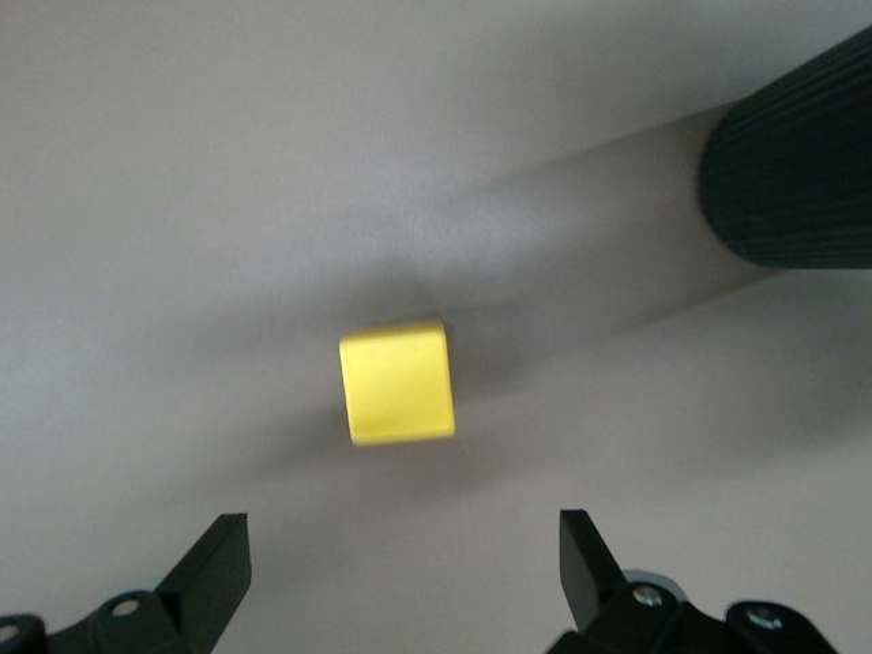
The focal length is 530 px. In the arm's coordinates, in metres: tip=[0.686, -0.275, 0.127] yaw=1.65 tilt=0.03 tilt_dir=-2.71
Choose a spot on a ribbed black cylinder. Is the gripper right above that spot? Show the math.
Ribbed black cylinder: pixel (790, 162)
Where the gripper would land: (416, 439)
Error right in the picture ≈ 0.155 m
Error up in the picture ≈ 0.121 m
Picture right, in the arm's axes = (cos(yaw), sin(yaw)) = (cos(1.65), sin(1.65)) = (-0.079, 0.997)
Picture up, in the arm's axes = (-sin(yaw), cos(yaw)) = (-0.997, -0.079)
Move = error right · picture right + error up · picture up = 0.155 · (-0.079, 0.997) + 0.121 · (-0.997, -0.079) = (-0.133, 0.145) m
New position = tip + move = (0.686, -0.275) + (-0.133, 0.145) = (0.553, -0.130) m
Distance to move = √((-0.133)² + 0.145²) = 0.197 m
Lined up (within 0.02 m)? 0.197 ≥ 0.02, so no
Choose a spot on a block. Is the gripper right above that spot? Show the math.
Block: pixel (397, 382)
Where the gripper would land: (416, 439)
Error right in the picture ≈ -0.009 m
Error up in the picture ≈ 0.028 m
Picture right, in the arm's axes = (cos(yaw), sin(yaw)) = (cos(1.65), sin(1.65)) = (-0.079, 0.997)
Picture up, in the arm's axes = (-sin(yaw), cos(yaw)) = (-0.997, -0.079)
Move = error right · picture right + error up · picture up = -0.009 · (-0.079, 0.997) + 0.028 · (-0.997, -0.079) = (-0.027, -0.011) m
New position = tip + move = (0.686, -0.275) + (-0.027, -0.011) = (0.659, -0.286) m
Distance to move = √((-0.027)² + (-0.011)²) = 0.029 m
Lined up (within 0.02 m)? 0.029 ≥ 0.02, so no
